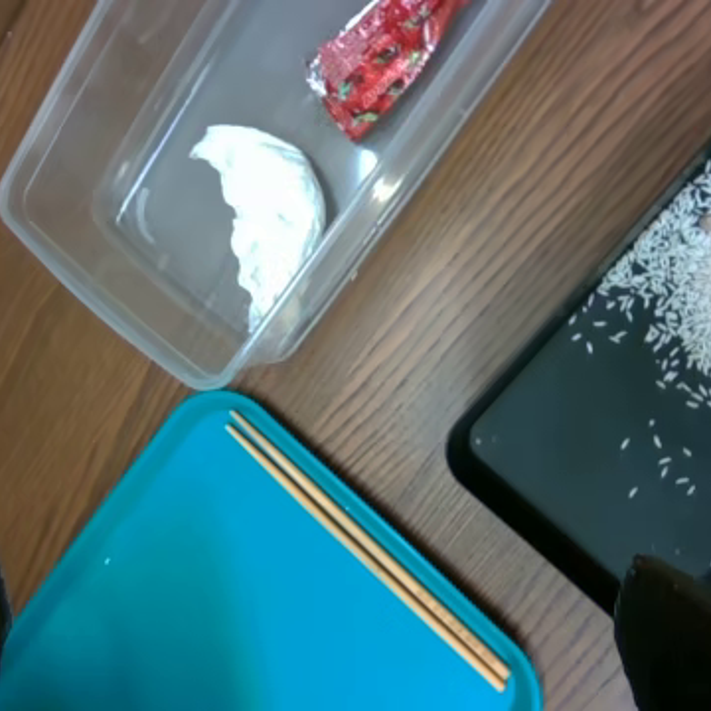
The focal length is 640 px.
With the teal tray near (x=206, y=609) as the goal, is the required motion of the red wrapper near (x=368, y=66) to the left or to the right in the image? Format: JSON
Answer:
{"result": "left"}
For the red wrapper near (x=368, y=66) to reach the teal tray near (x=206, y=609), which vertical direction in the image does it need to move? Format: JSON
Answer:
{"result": "down"}
